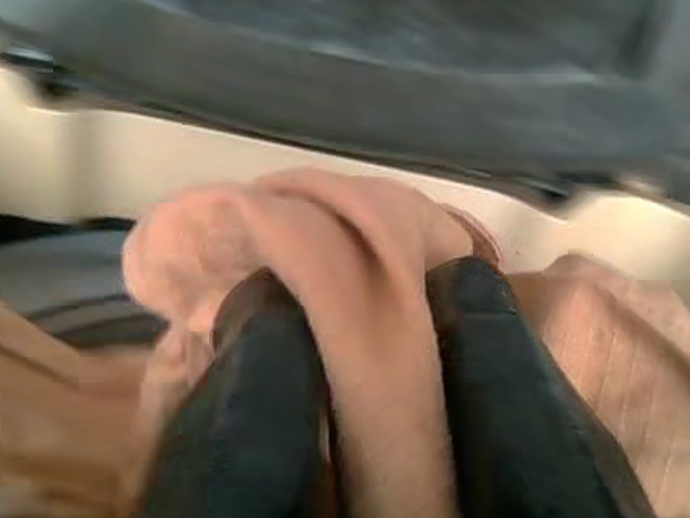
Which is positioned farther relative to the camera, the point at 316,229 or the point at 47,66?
the point at 47,66

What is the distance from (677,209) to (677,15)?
0.10m

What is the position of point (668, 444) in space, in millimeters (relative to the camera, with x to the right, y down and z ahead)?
(45, 26, 94)

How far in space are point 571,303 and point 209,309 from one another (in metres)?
0.06

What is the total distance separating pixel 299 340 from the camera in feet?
0.23

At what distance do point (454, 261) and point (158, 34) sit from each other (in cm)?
31.6

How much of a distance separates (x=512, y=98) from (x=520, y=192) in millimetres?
52

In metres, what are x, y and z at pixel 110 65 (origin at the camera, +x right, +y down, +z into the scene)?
(-0.132, -0.109, 0.358)

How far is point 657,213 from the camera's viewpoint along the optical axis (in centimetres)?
36.1

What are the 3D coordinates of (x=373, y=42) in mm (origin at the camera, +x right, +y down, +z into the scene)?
(16, -121, 364)

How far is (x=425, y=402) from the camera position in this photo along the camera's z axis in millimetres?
65

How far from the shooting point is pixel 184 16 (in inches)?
13.68

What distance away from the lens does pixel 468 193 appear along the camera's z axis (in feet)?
1.23

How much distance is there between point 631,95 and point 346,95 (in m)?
0.15

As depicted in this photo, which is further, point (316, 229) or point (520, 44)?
point (520, 44)

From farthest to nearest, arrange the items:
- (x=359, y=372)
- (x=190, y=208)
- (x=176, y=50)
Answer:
(x=176, y=50) → (x=190, y=208) → (x=359, y=372)

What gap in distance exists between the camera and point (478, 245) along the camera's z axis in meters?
0.09

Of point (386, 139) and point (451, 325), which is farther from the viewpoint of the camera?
point (386, 139)

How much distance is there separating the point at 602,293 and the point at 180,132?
12.21 inches

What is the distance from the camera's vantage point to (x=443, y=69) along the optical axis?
14.17 inches

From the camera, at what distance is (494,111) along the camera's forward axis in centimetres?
36.2

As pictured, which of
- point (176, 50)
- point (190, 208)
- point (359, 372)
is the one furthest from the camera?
point (176, 50)

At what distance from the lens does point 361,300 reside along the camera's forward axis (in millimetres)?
71
